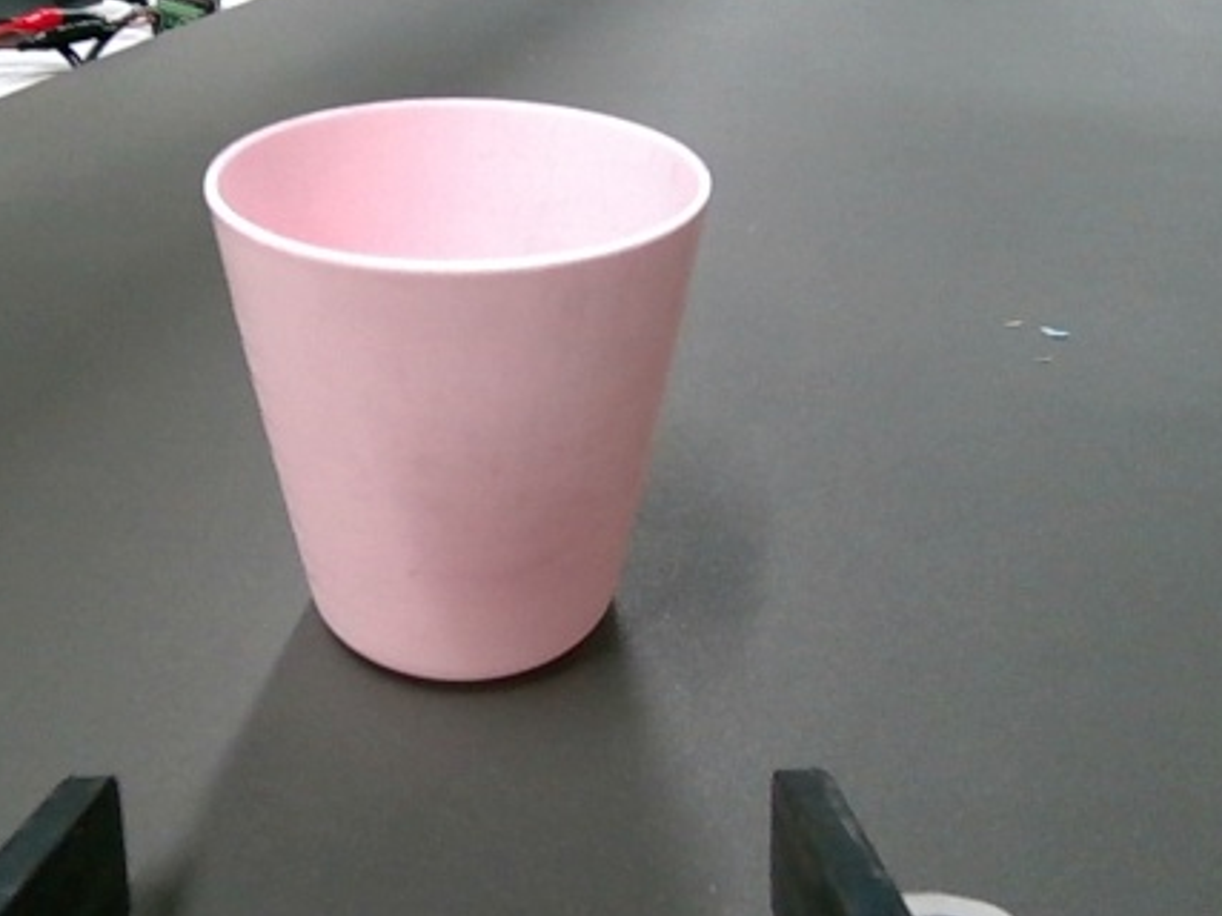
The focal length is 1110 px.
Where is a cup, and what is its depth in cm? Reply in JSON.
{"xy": [462, 387], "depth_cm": 14.8}
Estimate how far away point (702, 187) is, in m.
0.16
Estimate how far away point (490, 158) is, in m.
0.20
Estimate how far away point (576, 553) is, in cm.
17.8
